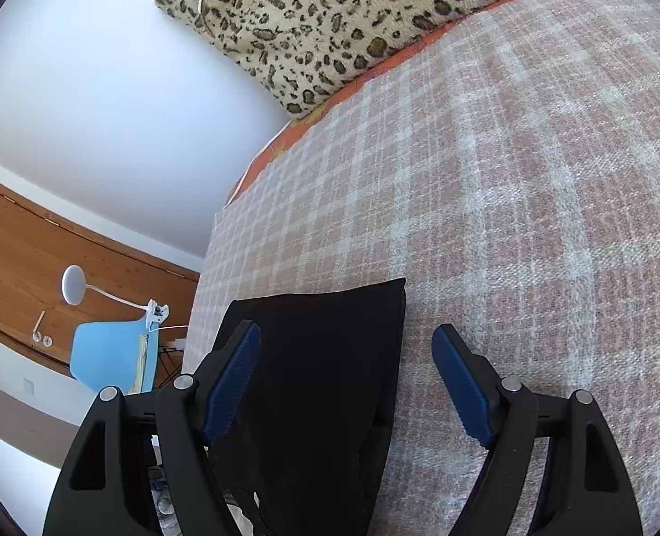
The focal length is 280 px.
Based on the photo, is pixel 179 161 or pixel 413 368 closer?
pixel 413 368

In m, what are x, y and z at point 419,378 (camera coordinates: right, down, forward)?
(0.040, 0.051, 0.118)

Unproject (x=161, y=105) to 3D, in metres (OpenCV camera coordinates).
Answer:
(-0.394, -0.367, 0.484)

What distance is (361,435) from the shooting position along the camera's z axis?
12.4 centimetres

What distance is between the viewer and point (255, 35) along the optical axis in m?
0.270

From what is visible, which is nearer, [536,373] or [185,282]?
[536,373]

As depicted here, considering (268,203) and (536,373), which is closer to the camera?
(536,373)

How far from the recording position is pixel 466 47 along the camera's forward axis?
0.149 metres

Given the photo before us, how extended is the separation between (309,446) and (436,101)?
24.0 centimetres

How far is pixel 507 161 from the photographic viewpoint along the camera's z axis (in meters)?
0.111

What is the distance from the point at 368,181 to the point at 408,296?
0.319ft

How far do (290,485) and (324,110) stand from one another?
39.8 cm

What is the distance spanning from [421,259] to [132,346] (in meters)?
1.232

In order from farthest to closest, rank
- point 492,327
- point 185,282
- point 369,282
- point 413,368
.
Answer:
point 185,282 → point 369,282 → point 413,368 → point 492,327

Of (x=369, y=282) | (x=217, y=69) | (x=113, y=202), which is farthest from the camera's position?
(x=113, y=202)

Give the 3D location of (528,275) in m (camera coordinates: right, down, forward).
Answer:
(0.078, 0.004, 0.092)

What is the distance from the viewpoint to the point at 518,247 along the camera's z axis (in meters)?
0.098

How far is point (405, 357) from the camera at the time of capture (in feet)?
0.419

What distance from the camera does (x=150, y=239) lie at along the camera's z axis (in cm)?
152.5

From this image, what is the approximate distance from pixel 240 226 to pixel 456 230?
36.8 cm

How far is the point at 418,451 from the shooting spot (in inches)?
4.05

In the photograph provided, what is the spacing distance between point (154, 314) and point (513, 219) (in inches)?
38.09

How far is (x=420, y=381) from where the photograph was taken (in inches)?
4.60
